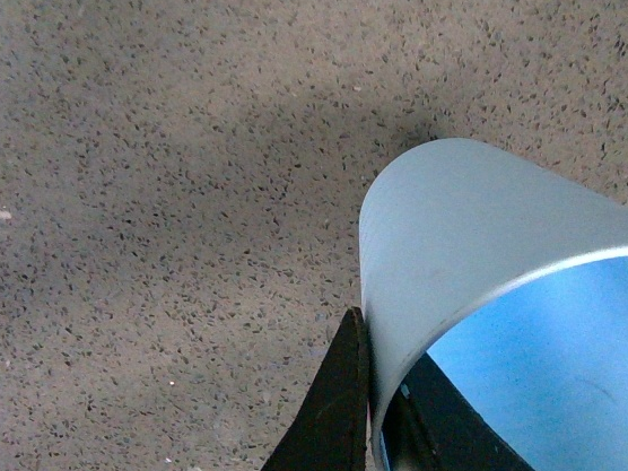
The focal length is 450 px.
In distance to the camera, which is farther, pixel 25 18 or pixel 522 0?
pixel 25 18

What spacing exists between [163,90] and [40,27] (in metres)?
0.063

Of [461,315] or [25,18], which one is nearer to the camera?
[461,315]

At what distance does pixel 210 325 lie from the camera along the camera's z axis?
0.195m

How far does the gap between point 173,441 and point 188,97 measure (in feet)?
0.488

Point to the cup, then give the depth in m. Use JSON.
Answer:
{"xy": [472, 236], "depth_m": 0.079}

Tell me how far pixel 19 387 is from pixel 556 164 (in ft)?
0.821

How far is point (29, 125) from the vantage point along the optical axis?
19.9 centimetres

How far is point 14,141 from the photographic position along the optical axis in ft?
0.658

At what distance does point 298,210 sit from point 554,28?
124 mm

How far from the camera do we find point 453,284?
0.072 metres

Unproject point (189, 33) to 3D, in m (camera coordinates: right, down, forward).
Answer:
(-0.053, -0.085, 0.189)

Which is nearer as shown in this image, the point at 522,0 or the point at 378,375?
the point at 378,375

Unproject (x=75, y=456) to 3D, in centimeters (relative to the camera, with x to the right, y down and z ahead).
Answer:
(-10.7, 9.9, 20.4)

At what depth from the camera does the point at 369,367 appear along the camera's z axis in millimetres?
84

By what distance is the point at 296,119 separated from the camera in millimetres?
186

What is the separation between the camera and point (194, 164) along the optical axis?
7.54 inches

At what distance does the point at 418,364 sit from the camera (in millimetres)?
79
